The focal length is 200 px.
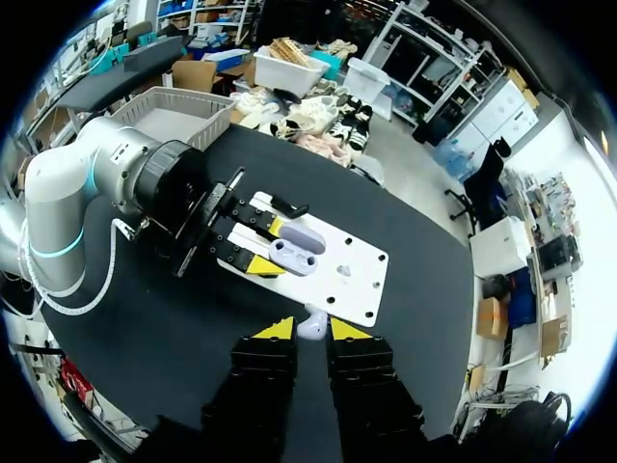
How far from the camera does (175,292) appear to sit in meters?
0.267

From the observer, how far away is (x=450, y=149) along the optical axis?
211.1 centimetres

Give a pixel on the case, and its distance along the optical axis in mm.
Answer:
(296, 252), 194 mm

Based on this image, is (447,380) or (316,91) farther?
(316,91)

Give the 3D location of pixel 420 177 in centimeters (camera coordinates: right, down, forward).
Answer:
(123.0, -73.2, 200.6)

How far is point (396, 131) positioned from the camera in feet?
7.583

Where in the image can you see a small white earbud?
[310, 324]

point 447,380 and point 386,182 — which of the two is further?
point 386,182

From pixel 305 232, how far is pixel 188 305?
232mm

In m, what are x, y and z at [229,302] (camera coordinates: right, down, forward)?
(-0.131, 0.095, 0.293)

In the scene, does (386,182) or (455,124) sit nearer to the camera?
(386,182)

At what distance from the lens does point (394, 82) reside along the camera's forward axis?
2.006 meters

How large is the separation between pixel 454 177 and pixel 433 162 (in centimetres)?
44.0

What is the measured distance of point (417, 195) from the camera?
72.47 inches

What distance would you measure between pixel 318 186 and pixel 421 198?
1.819 metres

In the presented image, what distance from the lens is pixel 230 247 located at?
0.606ft

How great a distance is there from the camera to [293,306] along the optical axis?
0.322 m

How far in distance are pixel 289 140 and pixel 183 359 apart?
84.8 cm

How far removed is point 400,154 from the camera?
6.755 feet
